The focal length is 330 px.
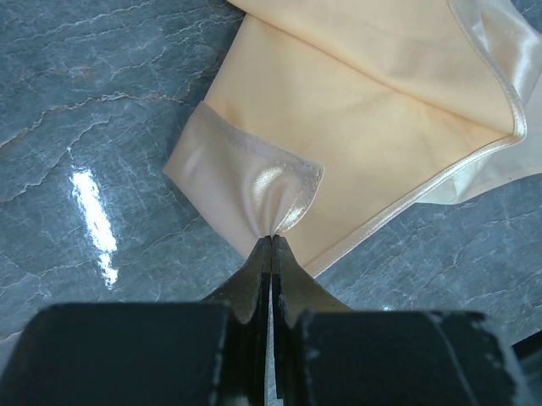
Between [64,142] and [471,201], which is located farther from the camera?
[471,201]

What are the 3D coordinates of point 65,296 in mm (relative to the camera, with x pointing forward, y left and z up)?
(191, 122, -54)

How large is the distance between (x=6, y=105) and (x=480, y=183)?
0.334 m

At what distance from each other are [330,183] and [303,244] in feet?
0.150

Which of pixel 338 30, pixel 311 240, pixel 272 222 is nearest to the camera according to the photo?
pixel 272 222

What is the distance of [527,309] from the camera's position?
1.108 ft

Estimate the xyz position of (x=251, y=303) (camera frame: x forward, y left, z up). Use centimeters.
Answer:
(7.9, 0.6, -2.3)

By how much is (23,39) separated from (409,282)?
303 millimetres

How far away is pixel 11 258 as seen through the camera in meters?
0.179

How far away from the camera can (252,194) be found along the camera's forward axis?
5.87 inches

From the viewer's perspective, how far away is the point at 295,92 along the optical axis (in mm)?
209

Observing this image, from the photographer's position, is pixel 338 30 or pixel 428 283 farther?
pixel 428 283

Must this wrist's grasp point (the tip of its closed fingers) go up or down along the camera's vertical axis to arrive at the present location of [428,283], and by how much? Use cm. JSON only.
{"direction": "down", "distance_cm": 5.0}

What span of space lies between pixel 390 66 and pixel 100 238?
0.210 metres

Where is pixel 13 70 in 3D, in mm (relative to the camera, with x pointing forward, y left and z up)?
(166, 132, 68)

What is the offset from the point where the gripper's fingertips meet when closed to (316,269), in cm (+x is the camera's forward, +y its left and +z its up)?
(8.7, -3.0, -2.8)

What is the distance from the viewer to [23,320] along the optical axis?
186 millimetres

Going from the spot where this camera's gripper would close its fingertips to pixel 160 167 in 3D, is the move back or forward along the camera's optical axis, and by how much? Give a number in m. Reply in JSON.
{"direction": "forward", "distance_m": 0.048}

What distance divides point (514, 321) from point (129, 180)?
381mm

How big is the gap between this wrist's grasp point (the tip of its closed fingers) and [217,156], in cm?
5.4

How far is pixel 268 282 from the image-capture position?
96 mm

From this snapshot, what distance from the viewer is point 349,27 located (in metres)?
0.203

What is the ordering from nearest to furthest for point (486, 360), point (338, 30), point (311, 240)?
1. point (486, 360)
2. point (338, 30)
3. point (311, 240)

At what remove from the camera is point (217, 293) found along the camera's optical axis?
0.088m

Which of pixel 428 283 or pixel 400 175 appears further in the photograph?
pixel 428 283

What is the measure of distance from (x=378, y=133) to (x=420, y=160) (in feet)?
0.134

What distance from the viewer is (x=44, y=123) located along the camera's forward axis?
0.174 meters
